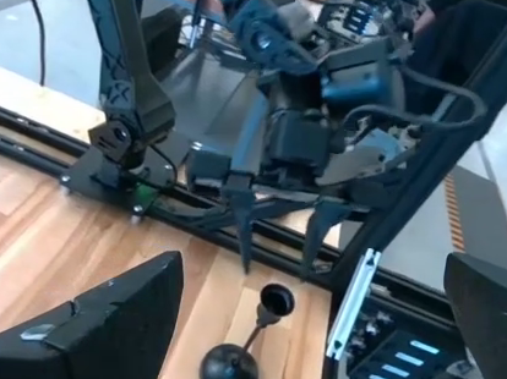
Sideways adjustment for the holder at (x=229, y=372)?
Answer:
left 65 mm
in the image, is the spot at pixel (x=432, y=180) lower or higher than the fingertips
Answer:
higher
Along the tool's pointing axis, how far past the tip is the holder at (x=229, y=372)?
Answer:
about 255 mm
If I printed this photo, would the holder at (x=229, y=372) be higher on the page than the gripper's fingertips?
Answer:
no
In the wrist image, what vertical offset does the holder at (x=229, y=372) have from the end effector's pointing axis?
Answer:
down 268 mm
